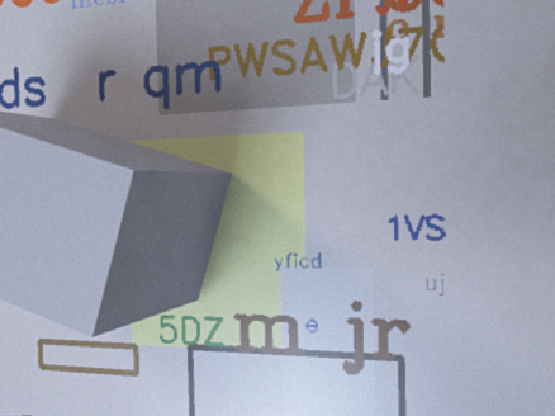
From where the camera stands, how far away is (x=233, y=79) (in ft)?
0.74

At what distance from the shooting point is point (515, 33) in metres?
0.20

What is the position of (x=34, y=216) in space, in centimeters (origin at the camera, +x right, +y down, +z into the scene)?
(-5.7, 0.2, 17.9)

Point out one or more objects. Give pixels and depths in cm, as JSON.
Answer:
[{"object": "block", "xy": [53, 214], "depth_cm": 17.7}]

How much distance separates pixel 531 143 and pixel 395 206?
38 millimetres

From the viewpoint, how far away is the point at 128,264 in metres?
0.18

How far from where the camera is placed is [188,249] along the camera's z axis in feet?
0.70

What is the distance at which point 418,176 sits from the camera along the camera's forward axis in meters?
0.21

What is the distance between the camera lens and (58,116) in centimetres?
24.5

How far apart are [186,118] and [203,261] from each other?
0.04m

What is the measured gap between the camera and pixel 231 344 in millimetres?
229

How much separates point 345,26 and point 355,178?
4.2 cm

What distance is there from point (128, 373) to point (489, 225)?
0.386ft

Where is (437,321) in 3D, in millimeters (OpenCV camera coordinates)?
(43, 31, 211)

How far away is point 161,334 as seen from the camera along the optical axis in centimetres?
23.6
